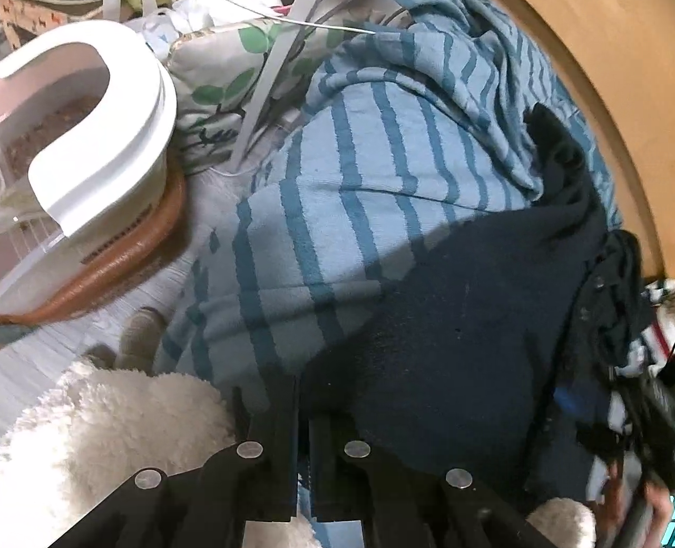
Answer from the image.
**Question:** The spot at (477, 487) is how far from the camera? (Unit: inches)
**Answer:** 2.4 in.

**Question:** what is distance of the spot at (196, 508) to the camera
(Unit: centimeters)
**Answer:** 5.0 cm.

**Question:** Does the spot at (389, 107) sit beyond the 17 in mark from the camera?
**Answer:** No.

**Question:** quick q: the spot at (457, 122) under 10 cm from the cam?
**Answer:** No.

